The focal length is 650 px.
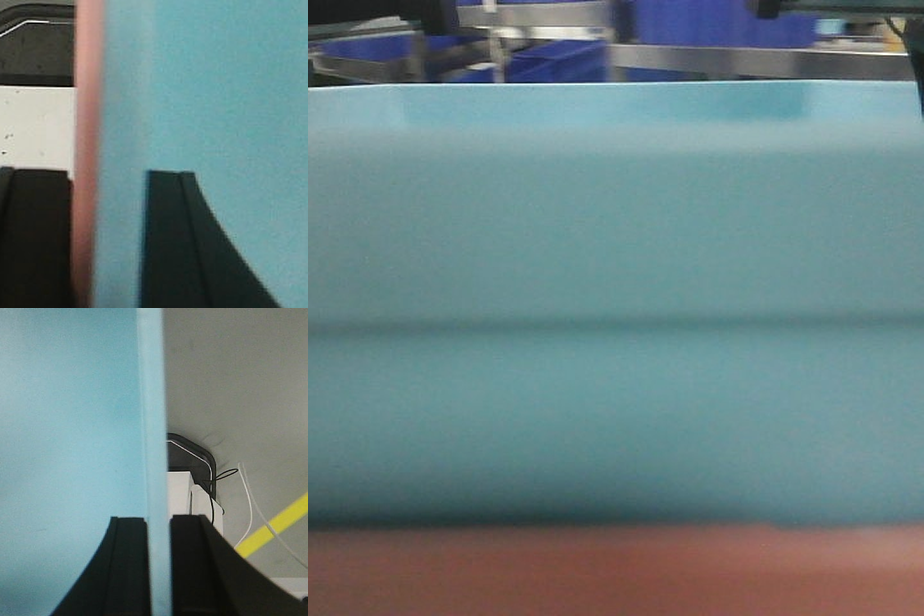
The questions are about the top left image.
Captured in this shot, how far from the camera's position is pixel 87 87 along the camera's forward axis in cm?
8.4

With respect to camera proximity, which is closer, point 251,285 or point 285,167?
point 251,285

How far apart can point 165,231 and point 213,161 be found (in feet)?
0.268

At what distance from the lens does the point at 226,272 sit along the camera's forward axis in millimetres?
90

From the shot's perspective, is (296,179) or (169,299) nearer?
(169,299)

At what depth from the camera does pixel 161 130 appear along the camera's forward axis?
0.591 ft

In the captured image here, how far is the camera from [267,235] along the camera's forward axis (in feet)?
0.618

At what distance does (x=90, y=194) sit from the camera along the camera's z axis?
8.4 centimetres

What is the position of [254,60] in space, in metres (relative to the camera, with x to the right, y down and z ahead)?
(0.025, -0.024, 0.168)

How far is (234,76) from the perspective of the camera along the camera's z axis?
0.560ft

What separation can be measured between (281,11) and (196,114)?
34mm

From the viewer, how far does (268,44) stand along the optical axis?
0.166 meters

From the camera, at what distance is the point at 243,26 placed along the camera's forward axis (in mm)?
165

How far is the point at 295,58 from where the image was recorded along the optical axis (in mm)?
170

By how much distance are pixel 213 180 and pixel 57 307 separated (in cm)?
10.1

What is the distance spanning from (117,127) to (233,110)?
0.097 meters

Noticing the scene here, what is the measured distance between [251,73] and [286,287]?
0.062 meters

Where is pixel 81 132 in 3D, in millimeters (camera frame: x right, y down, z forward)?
(-9, -3, 85)

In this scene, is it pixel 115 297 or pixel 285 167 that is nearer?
pixel 115 297

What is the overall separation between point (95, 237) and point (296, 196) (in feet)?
0.359

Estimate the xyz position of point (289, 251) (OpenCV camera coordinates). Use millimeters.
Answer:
(36, 26, 189)
